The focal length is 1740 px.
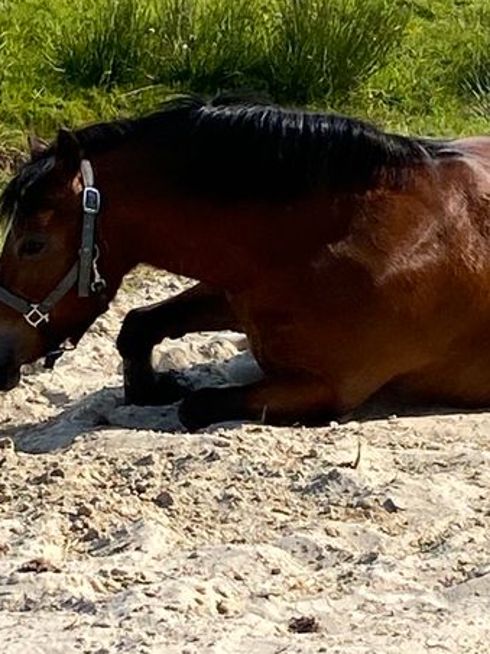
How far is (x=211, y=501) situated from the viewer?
15.9 ft

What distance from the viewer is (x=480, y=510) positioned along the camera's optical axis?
15.8 ft

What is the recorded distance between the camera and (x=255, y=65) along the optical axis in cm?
1164

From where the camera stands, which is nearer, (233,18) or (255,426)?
(255,426)

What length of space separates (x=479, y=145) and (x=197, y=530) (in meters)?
2.10

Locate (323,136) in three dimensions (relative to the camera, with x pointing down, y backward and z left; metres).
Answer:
(-0.60, -5.46, -0.25)

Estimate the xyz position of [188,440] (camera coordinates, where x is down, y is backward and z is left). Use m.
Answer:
(0.34, -5.22, 0.17)

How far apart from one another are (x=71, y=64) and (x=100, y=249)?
20.8 feet

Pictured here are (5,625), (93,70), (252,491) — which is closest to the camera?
(5,625)

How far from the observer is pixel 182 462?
5.07 m

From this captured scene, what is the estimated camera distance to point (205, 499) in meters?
4.84

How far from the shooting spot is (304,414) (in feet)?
17.9

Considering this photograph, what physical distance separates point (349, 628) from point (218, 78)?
789cm

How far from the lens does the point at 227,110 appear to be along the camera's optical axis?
546 centimetres

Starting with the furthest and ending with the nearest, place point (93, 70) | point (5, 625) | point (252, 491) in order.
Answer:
point (93, 70) → point (252, 491) → point (5, 625)

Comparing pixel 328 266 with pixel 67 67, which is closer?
pixel 328 266

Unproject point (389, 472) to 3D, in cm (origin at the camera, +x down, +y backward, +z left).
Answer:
(42, -506, -42)

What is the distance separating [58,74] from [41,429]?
6.24 metres

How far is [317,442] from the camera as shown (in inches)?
207

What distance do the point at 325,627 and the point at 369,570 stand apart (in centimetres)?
33

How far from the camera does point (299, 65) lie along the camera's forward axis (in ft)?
38.1

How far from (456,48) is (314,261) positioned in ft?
25.6

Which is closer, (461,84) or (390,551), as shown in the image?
(390,551)
